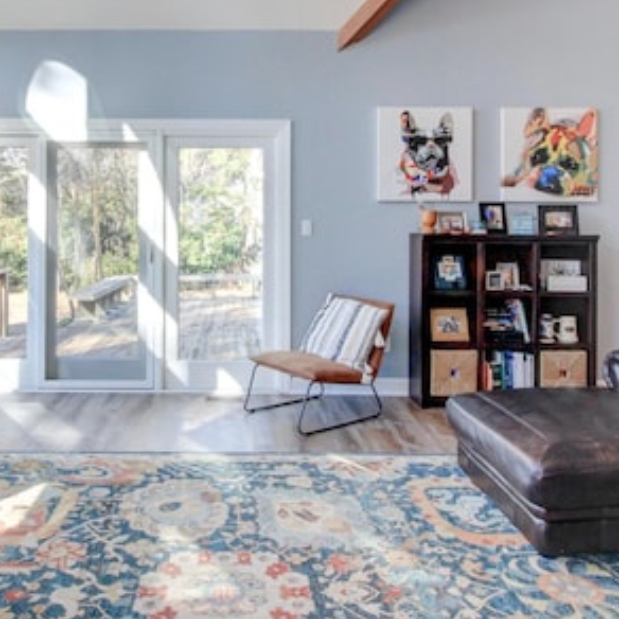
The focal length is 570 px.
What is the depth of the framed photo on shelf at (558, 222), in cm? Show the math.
Opposite edges: (537, 220), (578, 220)
Actual size ≈ 30.4 cm
Size in pixels = 578 - 537 = 41 px
Distance from the camera = focal length * actual size / size in pixels = 570 * 30.4 / 41 = 422.6 cm
